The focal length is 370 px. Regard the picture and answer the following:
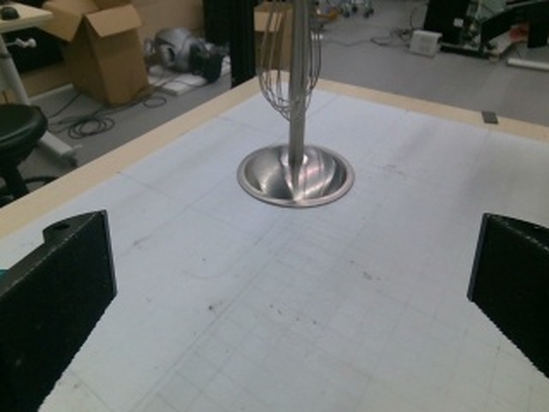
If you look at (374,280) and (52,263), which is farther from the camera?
(374,280)

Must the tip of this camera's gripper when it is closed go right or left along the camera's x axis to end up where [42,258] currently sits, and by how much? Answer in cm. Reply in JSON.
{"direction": "left", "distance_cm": 4.5}

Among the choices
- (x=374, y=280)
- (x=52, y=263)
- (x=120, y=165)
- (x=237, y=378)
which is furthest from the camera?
(x=120, y=165)

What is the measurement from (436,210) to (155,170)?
1.149 ft

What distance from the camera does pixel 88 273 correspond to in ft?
0.26

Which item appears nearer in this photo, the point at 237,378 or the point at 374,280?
the point at 237,378

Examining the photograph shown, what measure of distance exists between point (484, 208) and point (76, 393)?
0.44 m

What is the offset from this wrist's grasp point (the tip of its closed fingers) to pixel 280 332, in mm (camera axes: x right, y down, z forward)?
(1, 95, 190)

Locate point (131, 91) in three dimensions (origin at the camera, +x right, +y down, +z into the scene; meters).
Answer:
(-0.867, -0.690, 2.200)

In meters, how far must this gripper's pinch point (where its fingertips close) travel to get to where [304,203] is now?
0.32

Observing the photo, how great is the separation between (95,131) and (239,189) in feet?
5.82

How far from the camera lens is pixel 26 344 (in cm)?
5.9

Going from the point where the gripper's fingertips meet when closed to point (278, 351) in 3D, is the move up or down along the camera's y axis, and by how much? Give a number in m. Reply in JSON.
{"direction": "down", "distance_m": 0.105}

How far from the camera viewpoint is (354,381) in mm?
273

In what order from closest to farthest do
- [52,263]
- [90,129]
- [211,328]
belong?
[52,263] < [211,328] < [90,129]

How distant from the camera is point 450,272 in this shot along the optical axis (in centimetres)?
35.7

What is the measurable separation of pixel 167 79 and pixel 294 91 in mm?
2199

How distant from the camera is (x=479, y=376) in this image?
0.28 meters

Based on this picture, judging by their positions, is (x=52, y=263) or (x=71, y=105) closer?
(x=52, y=263)

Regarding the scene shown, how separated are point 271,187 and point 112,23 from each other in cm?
189.2

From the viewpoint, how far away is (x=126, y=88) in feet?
7.09

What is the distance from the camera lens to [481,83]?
2398 mm

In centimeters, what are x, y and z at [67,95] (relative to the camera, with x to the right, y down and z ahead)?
(-133.6, -71.5, 232.1)

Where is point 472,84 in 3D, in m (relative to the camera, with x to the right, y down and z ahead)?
(1.232, -0.755, 2.380)

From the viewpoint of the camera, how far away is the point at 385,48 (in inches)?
115.76

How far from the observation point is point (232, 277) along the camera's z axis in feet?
1.14

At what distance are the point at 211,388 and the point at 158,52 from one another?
2.49 m
